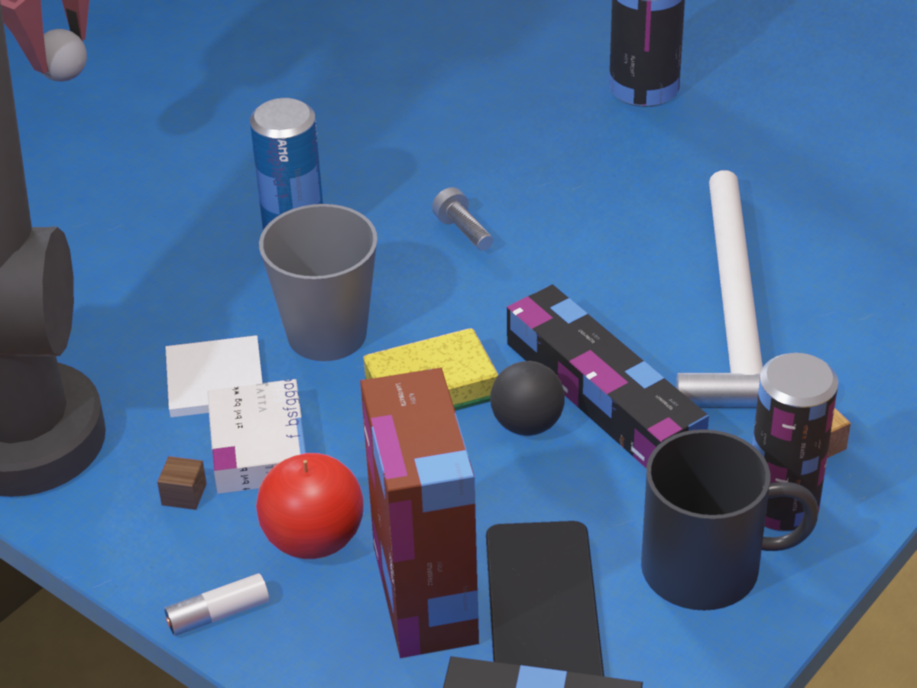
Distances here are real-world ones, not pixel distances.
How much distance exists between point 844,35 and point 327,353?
0.660 meters

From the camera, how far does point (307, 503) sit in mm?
1326

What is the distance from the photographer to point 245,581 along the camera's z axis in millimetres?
1332

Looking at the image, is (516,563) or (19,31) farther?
(19,31)

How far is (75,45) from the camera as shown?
1556 millimetres

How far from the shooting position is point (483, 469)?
4.706ft

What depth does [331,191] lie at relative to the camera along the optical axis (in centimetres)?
169.1

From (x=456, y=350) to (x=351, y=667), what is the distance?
0.975 feet

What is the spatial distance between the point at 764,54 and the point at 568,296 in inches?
15.91

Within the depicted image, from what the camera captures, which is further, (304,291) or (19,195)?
(304,291)

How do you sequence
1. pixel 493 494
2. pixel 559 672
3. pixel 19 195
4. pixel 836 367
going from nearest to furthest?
pixel 559 672 < pixel 19 195 < pixel 493 494 < pixel 836 367

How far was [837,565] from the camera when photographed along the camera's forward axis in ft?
4.449

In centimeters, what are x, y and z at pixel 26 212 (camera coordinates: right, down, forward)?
(-30.1, -9.1, 133.0)

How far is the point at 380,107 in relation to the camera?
1.784m

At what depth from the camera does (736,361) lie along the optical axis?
1.483 m

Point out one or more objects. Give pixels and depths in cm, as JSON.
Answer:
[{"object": "ball", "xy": [527, 398], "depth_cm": 142.1}, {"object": "can", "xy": [285, 157], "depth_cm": 154.6}]

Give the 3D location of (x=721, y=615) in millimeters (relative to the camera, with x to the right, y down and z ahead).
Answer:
(183, 188, 1325)

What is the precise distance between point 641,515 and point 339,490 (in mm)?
226
